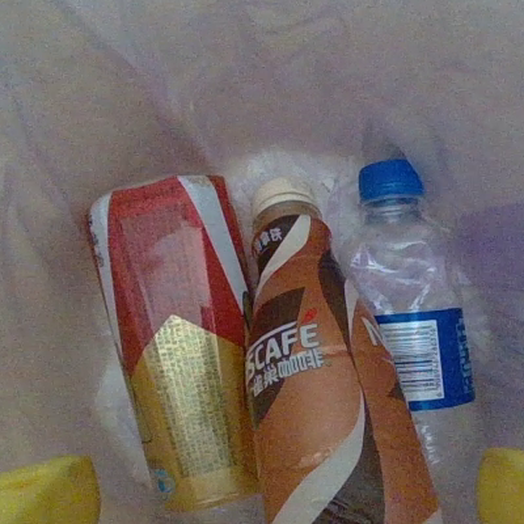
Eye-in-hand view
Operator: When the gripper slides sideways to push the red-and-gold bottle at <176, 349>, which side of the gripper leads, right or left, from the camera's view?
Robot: left
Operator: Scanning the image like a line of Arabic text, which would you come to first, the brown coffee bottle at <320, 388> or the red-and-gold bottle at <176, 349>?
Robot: the brown coffee bottle
